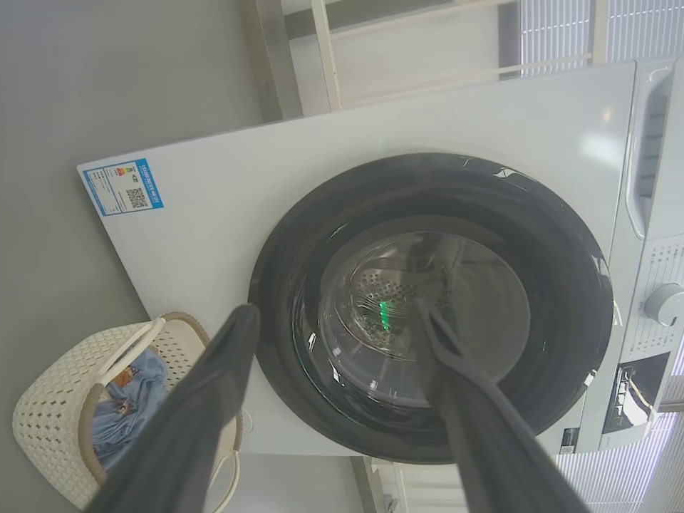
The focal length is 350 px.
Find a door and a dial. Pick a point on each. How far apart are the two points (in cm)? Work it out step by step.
Door: at (558, 285), depth ≈ 42.9 cm
Dial: at (667, 302), depth ≈ 44.3 cm
Difference in the image plane ≈ 15.9 cm
Depth difference = 44.3 − 42.9 = 1.4 cm
Total distance = √(difference in the image plane² + depth difference²) = √(15.9² + 1.4²) = 16.0 cm
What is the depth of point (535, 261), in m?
0.43
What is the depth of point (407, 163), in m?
0.39
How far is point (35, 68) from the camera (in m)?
0.44
